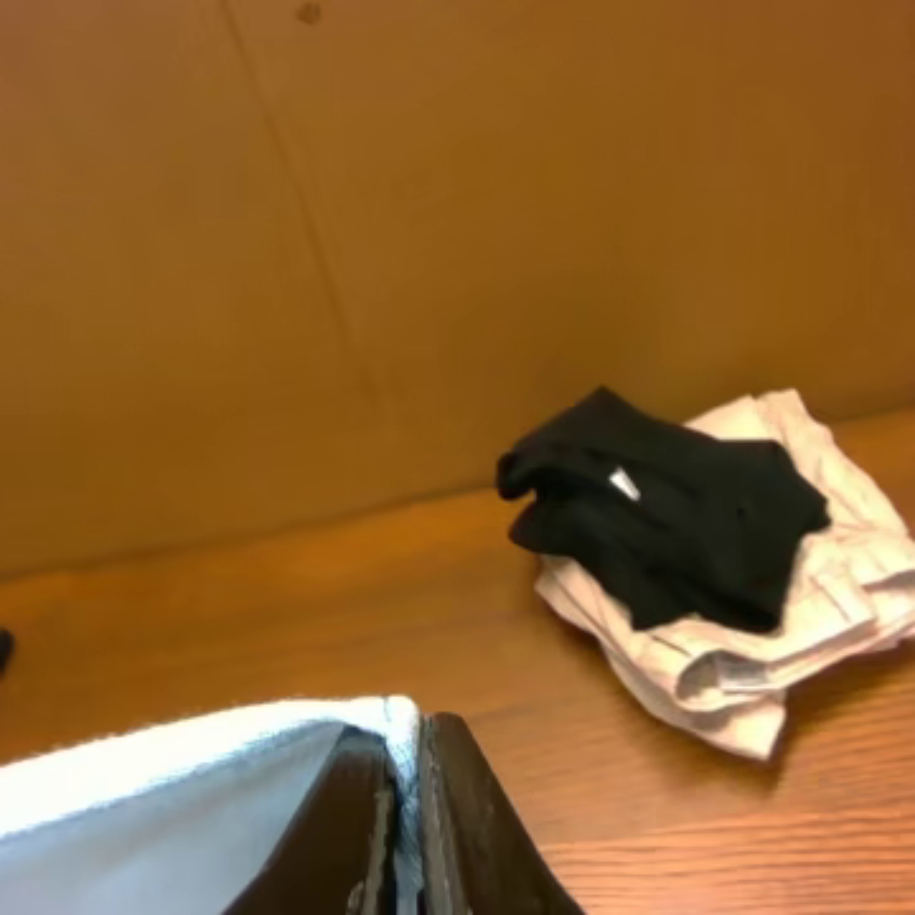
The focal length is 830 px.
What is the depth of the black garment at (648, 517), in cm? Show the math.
Real span ≈ 22.6 cm
Edges: (499, 471), (790, 562)
Span in pixels = √((790 − 499)² + (562 − 471)²) = 305 px
Distance from the camera = focal length × real span ÷ span in pixels = 830 × 22.6 ÷ 305 = 61.5 cm
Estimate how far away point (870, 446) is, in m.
0.79
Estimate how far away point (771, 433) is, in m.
0.71
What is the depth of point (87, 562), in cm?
95.8
